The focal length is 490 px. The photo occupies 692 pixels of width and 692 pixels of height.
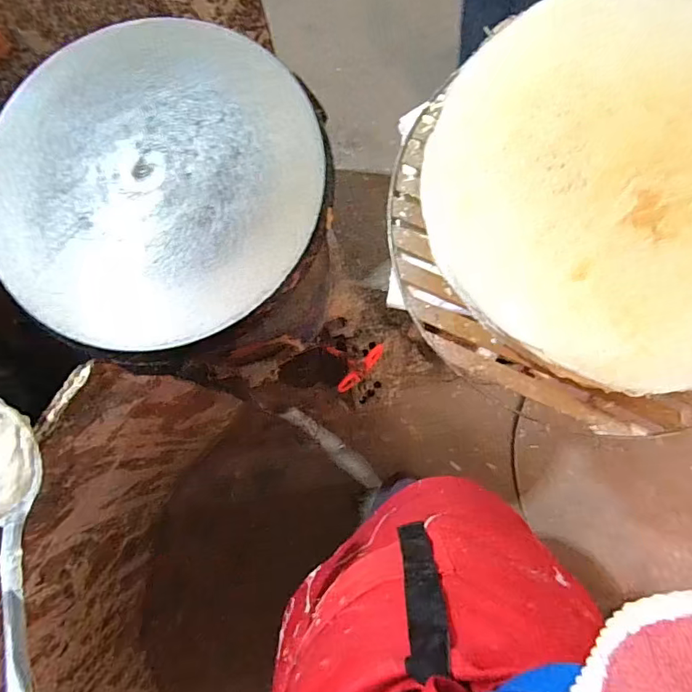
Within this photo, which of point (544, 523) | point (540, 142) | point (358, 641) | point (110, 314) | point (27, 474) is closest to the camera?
point (27, 474)

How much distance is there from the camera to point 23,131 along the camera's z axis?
1.777ft

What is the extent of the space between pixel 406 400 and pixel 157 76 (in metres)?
1.014

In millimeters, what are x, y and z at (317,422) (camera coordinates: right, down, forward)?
(-80, 214, 1374)

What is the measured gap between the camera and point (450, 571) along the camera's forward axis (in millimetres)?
462

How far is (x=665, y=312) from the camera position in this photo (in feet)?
1.450

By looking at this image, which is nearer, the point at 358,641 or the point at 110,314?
the point at 358,641

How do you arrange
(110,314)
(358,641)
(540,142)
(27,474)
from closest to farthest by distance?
(27,474)
(358,641)
(540,142)
(110,314)

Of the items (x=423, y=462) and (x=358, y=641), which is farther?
(x=423, y=462)

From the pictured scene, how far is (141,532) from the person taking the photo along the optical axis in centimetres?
121.9

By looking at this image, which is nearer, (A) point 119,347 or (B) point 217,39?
(A) point 119,347

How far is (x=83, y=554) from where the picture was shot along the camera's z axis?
924mm

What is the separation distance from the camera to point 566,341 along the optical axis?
43.9cm

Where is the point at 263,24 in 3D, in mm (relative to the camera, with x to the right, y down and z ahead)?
(-152, -588, 901)

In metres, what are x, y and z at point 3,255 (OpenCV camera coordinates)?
(-0.372, -0.098, 0.525)

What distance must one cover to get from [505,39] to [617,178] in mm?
174

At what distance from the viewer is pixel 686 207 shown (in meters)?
0.452

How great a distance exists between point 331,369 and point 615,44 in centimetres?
99.9

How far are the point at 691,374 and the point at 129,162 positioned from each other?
23.01 inches

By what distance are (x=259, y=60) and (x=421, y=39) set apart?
1.215 m

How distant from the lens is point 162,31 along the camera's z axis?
0.574 metres

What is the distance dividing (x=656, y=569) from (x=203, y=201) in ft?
4.743

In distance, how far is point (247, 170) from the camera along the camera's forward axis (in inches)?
20.83
